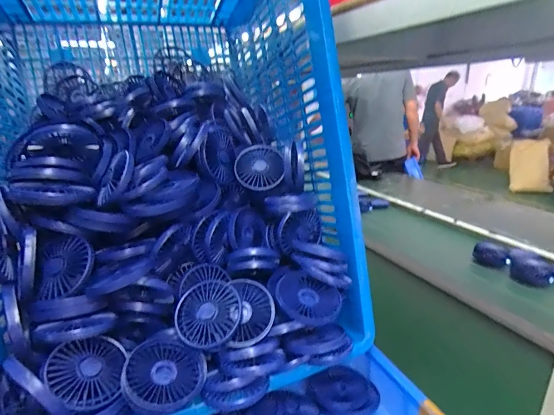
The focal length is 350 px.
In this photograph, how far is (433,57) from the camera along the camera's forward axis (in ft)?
4.32

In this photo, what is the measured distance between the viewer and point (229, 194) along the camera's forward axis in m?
0.60

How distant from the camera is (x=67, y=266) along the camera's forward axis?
0.44 metres

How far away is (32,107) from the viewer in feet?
2.18

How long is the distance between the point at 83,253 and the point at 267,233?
26.6 centimetres

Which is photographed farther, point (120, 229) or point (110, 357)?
point (120, 229)

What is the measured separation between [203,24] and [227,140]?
37.6 centimetres

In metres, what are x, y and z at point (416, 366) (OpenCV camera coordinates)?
(0.384, 0.438, 0.964)

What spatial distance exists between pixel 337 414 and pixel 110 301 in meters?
0.35

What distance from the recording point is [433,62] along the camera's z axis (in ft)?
4.39

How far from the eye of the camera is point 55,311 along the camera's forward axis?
0.41 meters

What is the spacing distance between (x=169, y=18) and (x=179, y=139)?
40.5 cm

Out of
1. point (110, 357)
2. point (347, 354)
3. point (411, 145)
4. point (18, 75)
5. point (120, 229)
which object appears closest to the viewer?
point (110, 357)

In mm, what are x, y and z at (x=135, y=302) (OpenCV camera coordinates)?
(-192, 130, 476)

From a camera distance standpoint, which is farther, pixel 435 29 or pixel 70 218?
pixel 435 29

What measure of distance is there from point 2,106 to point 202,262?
43.5cm

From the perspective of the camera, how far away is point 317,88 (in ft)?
1.72

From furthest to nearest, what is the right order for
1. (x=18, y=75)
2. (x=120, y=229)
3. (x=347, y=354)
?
(x=18, y=75) → (x=347, y=354) → (x=120, y=229)

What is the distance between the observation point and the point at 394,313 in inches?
40.14

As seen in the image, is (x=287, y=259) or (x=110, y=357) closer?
(x=110, y=357)

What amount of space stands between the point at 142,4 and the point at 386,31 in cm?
85.9

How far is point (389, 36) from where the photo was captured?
4.032ft

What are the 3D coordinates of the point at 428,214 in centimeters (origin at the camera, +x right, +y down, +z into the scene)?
(60.2, 2.8, 139.0)
